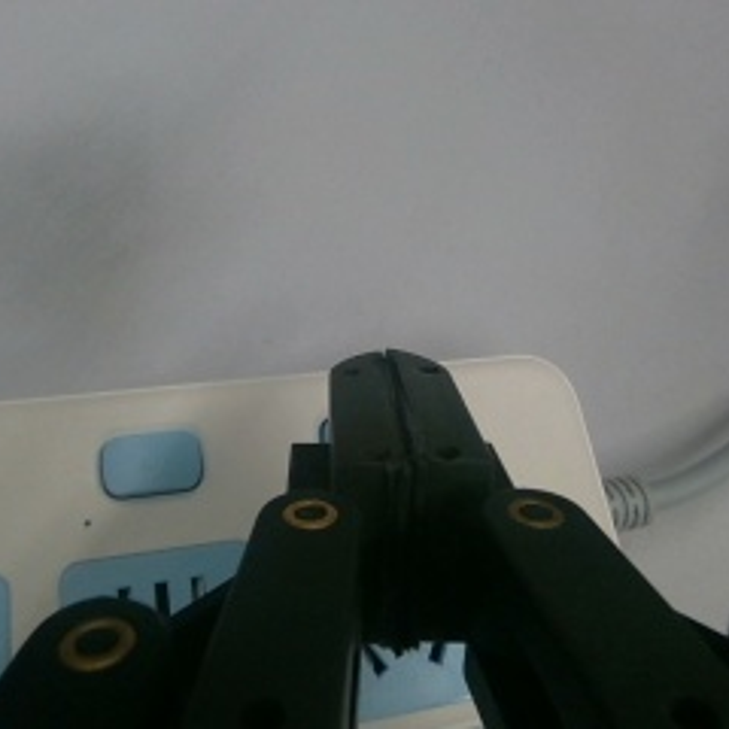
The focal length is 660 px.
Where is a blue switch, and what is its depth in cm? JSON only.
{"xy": [153, 463], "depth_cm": 12.6}
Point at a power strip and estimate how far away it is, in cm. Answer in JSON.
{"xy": [135, 502], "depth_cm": 12.4}
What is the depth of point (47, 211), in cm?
17.2
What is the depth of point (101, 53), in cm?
19.2
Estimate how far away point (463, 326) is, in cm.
18.2
